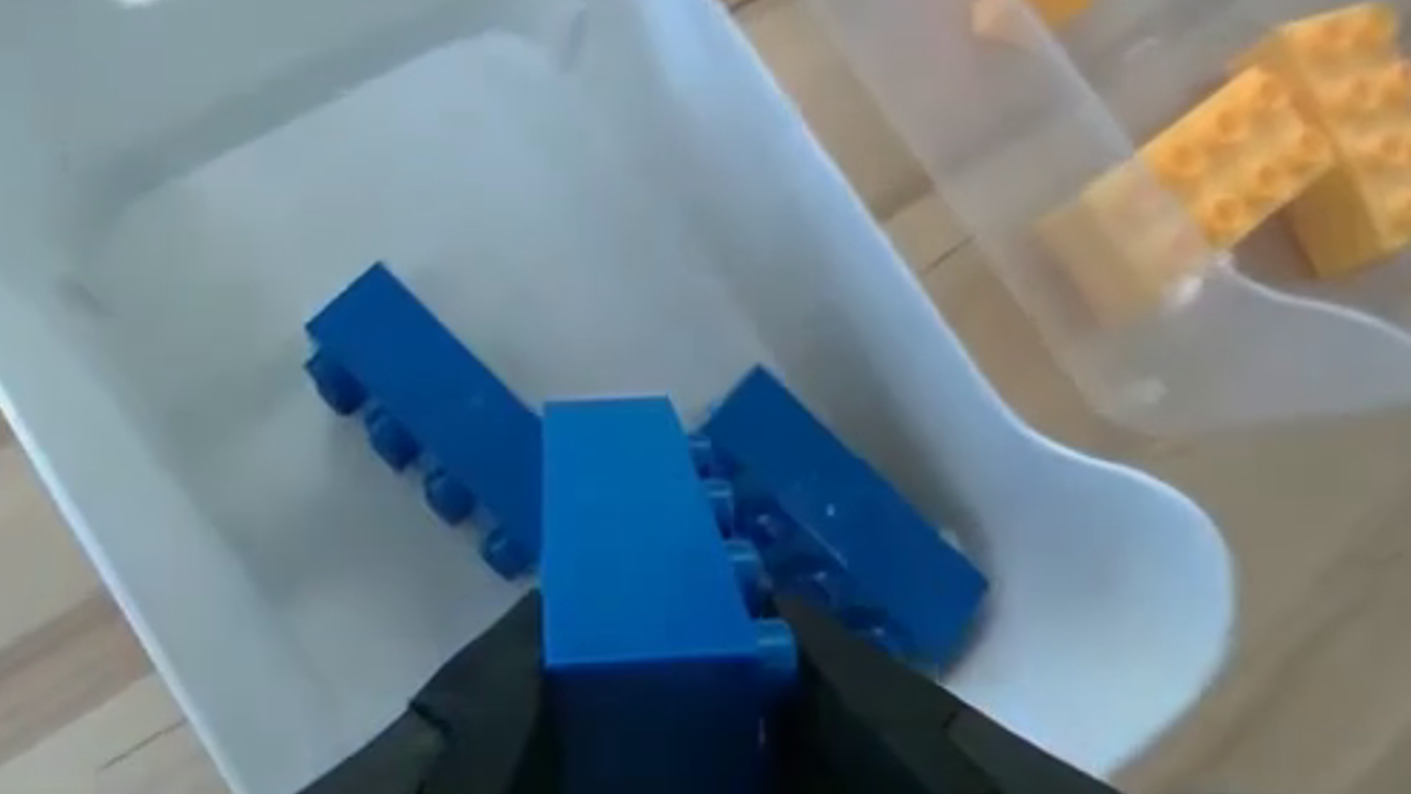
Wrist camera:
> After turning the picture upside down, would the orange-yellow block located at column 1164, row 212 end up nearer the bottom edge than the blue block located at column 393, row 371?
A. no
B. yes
B
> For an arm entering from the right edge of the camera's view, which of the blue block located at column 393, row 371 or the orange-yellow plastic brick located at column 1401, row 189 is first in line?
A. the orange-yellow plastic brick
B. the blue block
A
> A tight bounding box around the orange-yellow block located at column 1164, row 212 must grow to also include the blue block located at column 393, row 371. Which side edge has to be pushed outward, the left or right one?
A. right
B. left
B
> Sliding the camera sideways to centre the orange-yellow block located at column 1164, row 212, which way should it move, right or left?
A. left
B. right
B
